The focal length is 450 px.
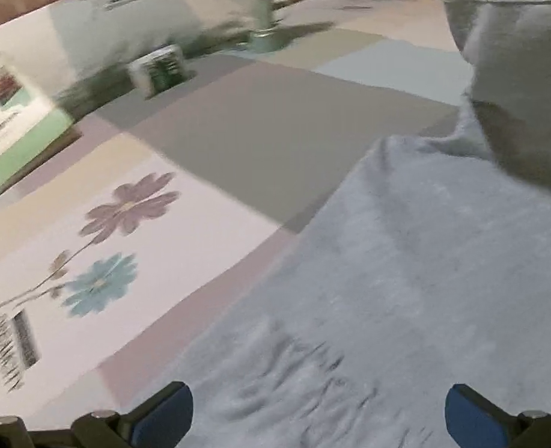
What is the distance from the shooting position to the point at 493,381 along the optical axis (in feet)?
0.637

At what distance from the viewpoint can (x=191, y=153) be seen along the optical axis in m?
0.487

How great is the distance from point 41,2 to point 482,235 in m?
2.482

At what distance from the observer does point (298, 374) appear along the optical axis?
227mm

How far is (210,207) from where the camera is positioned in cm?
39.4

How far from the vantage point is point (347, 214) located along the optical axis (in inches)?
12.31

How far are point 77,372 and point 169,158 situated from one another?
27.5 centimetres

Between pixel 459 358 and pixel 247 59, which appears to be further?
pixel 247 59

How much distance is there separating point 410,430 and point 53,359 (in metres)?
0.257

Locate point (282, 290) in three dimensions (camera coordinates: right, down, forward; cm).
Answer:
(0.4, 4.1, 27.7)

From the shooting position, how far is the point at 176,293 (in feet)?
1.043

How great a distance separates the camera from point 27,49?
682 mm

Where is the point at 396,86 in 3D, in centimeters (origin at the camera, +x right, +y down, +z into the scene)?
(14.0, -16.7, 50.3)

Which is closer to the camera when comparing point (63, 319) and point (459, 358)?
point (459, 358)

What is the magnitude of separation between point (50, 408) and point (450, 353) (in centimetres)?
25.8

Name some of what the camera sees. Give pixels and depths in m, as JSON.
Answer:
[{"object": "grey trousers", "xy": [475, 269], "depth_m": 0.253}, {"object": "bed sheet", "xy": [217, 131], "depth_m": 0.513}]

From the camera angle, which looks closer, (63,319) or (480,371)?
(480,371)

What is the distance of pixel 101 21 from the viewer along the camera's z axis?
726mm
